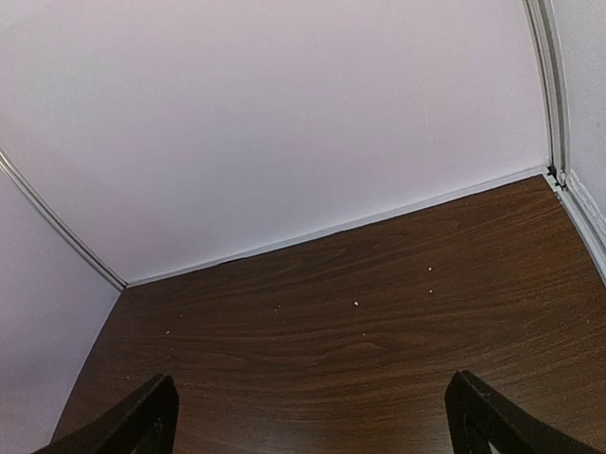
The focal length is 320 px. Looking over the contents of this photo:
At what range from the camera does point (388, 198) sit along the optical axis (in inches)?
21.17

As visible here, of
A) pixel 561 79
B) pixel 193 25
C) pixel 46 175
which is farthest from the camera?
pixel 46 175

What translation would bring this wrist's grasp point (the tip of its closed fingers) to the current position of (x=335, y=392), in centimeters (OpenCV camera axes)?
(3.2, 14.8, 26.1)

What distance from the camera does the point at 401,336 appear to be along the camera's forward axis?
0.37m

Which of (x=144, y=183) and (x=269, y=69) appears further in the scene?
(x=144, y=183)

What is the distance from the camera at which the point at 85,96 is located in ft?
1.62

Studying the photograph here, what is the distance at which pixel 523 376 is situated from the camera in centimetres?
25.2

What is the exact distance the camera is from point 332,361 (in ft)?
1.27

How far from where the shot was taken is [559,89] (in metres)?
0.33

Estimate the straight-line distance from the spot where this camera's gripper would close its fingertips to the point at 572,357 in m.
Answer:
0.32

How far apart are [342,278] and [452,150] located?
0.27 meters

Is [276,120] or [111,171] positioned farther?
[111,171]

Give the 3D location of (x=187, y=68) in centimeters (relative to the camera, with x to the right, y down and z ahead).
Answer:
(-18.9, -24.8, 44.3)

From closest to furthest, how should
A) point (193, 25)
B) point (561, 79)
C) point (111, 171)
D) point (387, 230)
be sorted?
point (561, 79) < point (193, 25) < point (387, 230) < point (111, 171)

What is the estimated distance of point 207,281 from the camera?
2.207ft

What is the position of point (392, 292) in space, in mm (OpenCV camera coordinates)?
(115, 92, 422)

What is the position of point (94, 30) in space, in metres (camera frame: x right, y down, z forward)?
(-0.373, -0.340, 0.402)

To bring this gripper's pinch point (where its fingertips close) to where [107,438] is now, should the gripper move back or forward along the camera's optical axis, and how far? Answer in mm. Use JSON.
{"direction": "back", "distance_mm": 39}

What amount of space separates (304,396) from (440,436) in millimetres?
178

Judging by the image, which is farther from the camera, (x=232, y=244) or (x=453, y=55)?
(x=232, y=244)

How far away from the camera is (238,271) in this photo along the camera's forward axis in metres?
0.64

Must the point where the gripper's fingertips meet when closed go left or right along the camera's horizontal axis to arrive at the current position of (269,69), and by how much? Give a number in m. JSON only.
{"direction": "left", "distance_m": 0.058}

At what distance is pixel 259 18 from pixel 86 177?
1.822ft

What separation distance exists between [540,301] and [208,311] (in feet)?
1.82

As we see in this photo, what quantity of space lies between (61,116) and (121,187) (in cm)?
22.3

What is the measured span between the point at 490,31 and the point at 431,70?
0.11 m

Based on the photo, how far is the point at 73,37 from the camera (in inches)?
16.12
